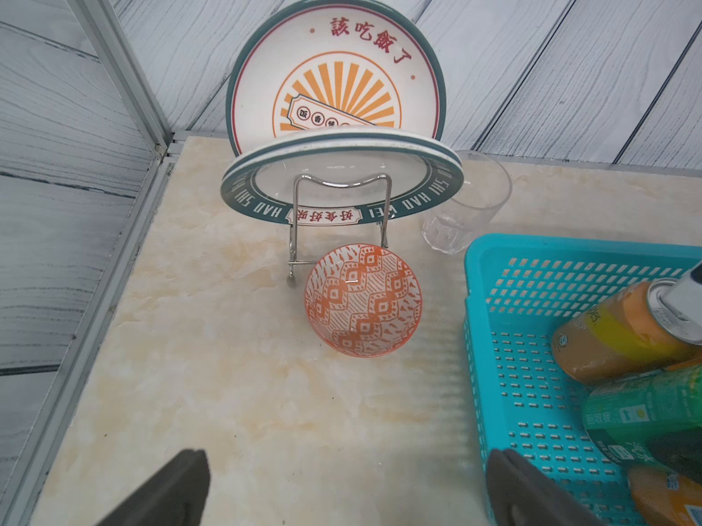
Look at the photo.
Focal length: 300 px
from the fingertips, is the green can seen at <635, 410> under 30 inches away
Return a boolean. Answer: True
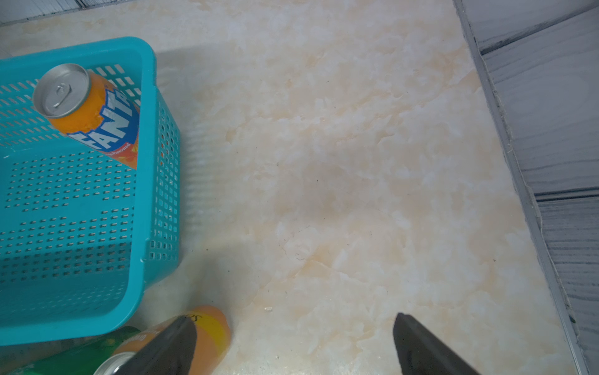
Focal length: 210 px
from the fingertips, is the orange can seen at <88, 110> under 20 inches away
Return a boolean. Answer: True
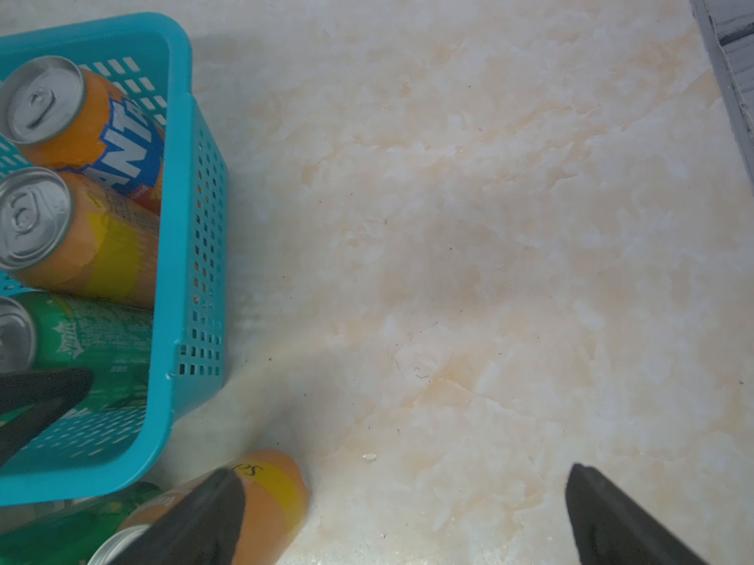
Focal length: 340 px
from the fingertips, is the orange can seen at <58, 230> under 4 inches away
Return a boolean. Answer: False
